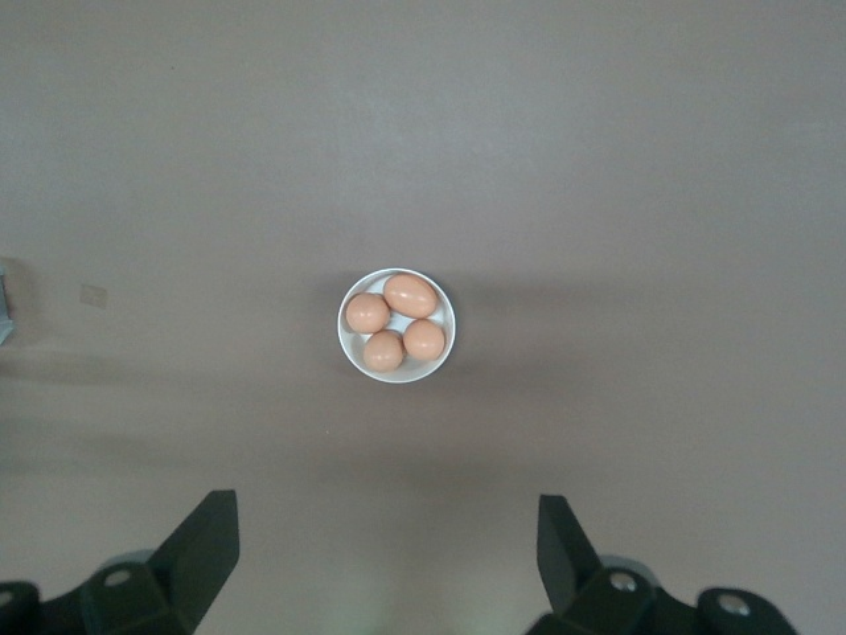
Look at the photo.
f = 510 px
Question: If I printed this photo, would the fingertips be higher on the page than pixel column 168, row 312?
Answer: No.

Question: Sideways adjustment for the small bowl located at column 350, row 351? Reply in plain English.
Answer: Centering the tool tip on the small bowl located at column 350, row 351 calls for a sideways translation of 6.3 centimeters left.

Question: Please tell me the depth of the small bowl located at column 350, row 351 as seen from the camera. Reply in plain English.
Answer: The camera sees the small bowl located at column 350, row 351 at a depth of 52.9 centimeters.

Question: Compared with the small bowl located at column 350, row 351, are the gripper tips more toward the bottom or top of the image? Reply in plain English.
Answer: The gripper tips are closer to the bottom edge than the small bowl located at column 350, row 351.

